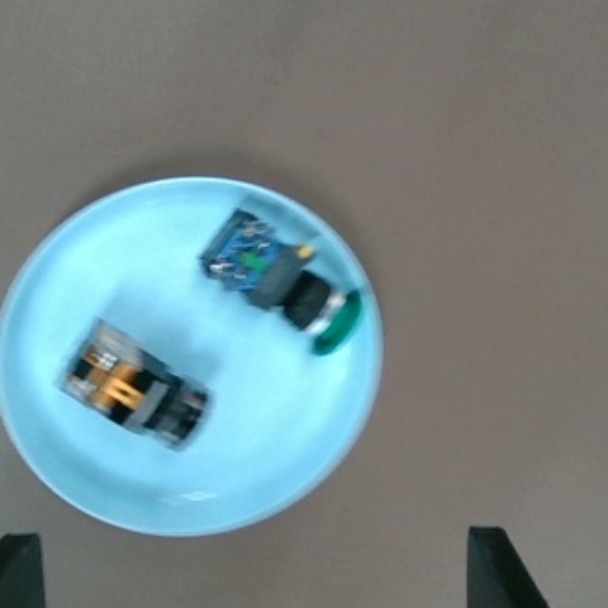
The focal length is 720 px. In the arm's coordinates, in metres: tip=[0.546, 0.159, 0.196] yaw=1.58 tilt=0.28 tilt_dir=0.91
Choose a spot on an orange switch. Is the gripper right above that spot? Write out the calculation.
Orange switch: at (136, 392)
Spot straight below the gripper: (193, 296)
Gap right in the image ≈ -0.030 m
Gap up in the image ≈ -0.032 m
Image right, in the arm's axes = (cos(yaw), sin(yaw)) = (cos(1.58), sin(1.58)) = (-0.009, 1.000)
Image up, in the arm's axes = (-sin(yaw), cos(yaw)) = (-1.000, -0.009)
Move = gap right × image right + gap up × image up = -0.030 × (-0.009, 1.000) + (-0.032) × (-1.000, -0.009) = (0.032, -0.030) m
Target = tip + move = (0.546, 0.159) + (0.032, -0.030) = (0.578, 0.129) m
Distance to move = √(0.032² + (-0.030)²) = 0.044 m
Lined up (within 0.02 m)? 0.044 ≥ 0.02, so no
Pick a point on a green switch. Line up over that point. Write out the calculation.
Green switch: at (282, 280)
Spot straight below the gripper: (193, 296)
Gap right in the image ≈ 0.040 m
Gap up in the image ≈ 0.013 m
Image right, in the arm's axes = (cos(yaw), sin(yaw)) = (cos(1.58), sin(1.58)) = (-0.009, 1.000)
Image up, in the arm's axes = (-sin(yaw), cos(yaw)) = (-1.000, -0.009)
Move = gap right × image right + gap up × image up = 0.040 × (-0.009, 1.000) + 0.013 × (-1.000, -0.009) = (-0.013, 0.040) m
Target = tip + move = (0.546, 0.159) + (-0.013, 0.040) = (0.533, 0.199) m
Distance to move = √((-0.013)² + 0.040²) = 0.042 m
Lined up to begin with (within 0.02 m)? 0.042 ≥ 0.02, so no
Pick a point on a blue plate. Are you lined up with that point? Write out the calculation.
Blue plate: at (243, 497)
Spot straight below the gripper: (193, 296)
Gap right in the image ≈ 0.019 m
Gap up in the image ≈ -0.112 m
Image right, in the arm's axes = (cos(yaw), sin(yaw)) = (cos(1.58), sin(1.58)) = (-0.009, 1.000)
Image up, in the arm's axes = (-sin(yaw), cos(yaw)) = (-1.000, -0.009)
Move = gap right × image right + gap up × image up = 0.019 × (-0.009, 1.000) + (-0.112) × (-1.000, -0.009) = (0.112, 0.020) m
Target = tip + move = (0.546, 0.159) + (0.112, 0.020) = (0.658, 0.179) m
Distance to move = √(0.112² + 0.020²) = 0.114 m
Lined up (within 0.02 m)? 0.114 ≥ 0.02, so no
